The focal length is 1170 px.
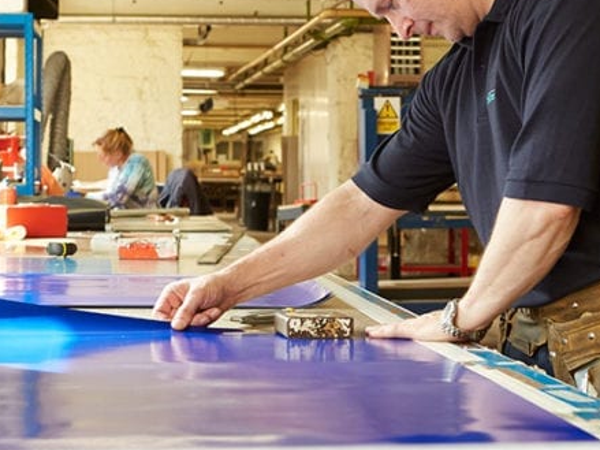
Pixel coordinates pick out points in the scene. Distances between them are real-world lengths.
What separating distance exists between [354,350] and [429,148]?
708 mm

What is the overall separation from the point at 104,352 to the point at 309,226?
0.72 meters

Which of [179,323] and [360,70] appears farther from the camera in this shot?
[360,70]

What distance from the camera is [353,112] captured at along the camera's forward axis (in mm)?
13985

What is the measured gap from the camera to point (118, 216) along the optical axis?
20.1 ft

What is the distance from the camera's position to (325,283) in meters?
2.70

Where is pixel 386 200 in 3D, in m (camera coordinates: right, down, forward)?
(0.17, -0.05, 2.27)

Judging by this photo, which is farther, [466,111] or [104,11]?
[104,11]

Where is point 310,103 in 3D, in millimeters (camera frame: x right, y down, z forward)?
(159, -1746, 16771)

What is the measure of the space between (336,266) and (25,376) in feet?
3.53

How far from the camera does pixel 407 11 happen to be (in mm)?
2028

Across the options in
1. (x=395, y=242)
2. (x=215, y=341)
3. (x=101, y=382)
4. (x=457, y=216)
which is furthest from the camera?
(x=395, y=242)

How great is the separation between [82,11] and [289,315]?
12.9 meters

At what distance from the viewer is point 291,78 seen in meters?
19.6

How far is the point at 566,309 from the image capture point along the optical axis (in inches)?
71.8

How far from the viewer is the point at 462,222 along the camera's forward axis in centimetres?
632

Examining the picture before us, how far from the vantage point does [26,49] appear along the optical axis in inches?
237

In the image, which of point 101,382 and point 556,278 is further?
point 556,278

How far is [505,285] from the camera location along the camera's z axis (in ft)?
5.57

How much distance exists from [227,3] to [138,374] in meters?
12.6

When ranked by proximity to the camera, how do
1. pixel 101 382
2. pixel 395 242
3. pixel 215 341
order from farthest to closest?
1. pixel 395 242
2. pixel 215 341
3. pixel 101 382

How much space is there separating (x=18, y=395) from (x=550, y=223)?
80 centimetres

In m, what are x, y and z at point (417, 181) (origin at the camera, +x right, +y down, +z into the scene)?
(0.23, -0.08, 2.26)
